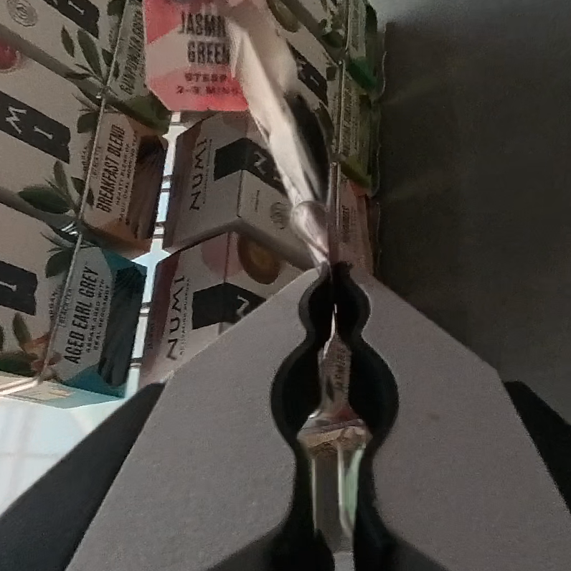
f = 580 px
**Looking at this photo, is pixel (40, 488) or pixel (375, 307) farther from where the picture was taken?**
Pixel (375, 307)

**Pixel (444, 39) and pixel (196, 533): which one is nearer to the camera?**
Pixel (196, 533)

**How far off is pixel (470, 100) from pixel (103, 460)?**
0.423 m

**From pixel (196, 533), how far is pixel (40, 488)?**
0.023 m

